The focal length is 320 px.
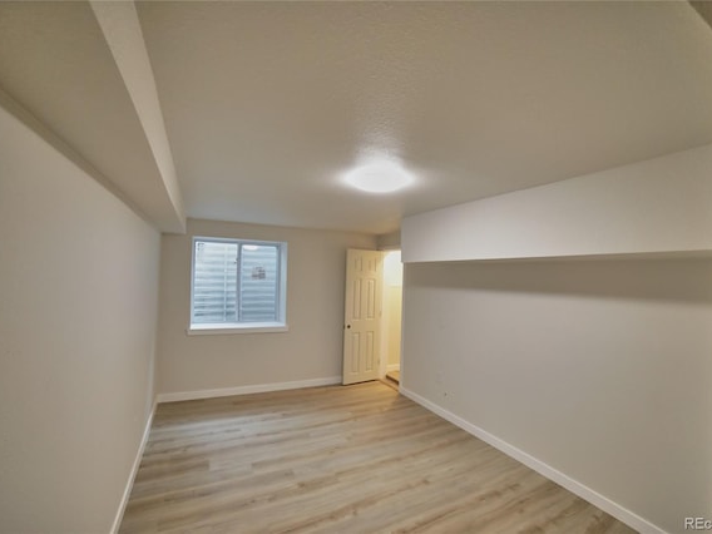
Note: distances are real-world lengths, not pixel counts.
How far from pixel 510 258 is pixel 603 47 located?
186 cm

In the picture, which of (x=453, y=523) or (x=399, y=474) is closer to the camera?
(x=453, y=523)

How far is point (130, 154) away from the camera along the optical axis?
4.22ft

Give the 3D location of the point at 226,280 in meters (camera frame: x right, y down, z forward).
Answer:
(-1.84, 0.19, 4.57)

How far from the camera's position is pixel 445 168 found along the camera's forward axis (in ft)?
6.53

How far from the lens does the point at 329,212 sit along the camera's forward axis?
341cm

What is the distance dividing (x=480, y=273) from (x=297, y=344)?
2714mm

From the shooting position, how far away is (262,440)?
307cm

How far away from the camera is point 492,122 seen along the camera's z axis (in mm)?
1377

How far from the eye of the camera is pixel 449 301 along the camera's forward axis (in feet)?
12.0

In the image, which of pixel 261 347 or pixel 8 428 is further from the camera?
pixel 261 347

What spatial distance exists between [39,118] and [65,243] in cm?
45

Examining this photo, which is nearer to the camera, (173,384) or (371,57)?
(371,57)

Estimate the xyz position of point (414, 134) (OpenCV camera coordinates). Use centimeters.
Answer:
(28, -63, 150)

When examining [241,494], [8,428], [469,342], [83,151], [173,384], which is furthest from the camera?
[173,384]

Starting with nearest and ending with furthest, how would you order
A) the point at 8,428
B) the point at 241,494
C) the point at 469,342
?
the point at 8,428
the point at 241,494
the point at 469,342

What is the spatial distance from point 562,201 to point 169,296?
13.9 feet

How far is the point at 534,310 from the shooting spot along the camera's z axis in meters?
2.75

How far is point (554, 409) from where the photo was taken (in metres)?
2.55

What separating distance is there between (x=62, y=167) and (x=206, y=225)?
10.3 feet

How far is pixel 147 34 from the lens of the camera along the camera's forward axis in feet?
3.01

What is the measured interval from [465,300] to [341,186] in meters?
1.95

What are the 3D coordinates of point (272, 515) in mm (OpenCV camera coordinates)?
(-545, 1641, 2099)
